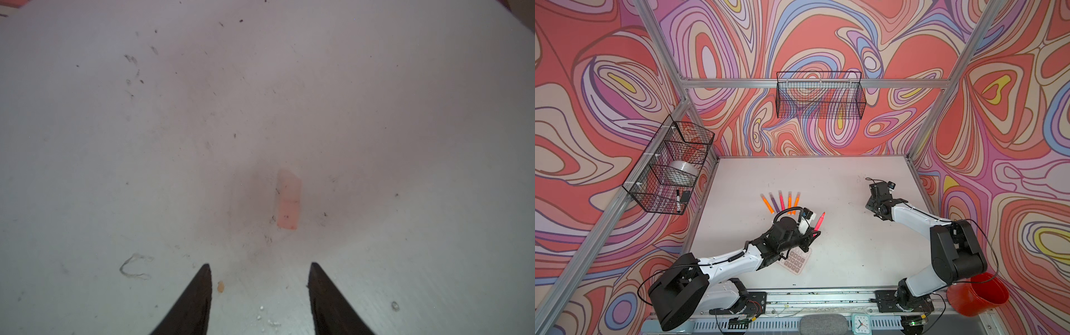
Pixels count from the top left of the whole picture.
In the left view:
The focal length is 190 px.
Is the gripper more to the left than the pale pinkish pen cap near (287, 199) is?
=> Yes.
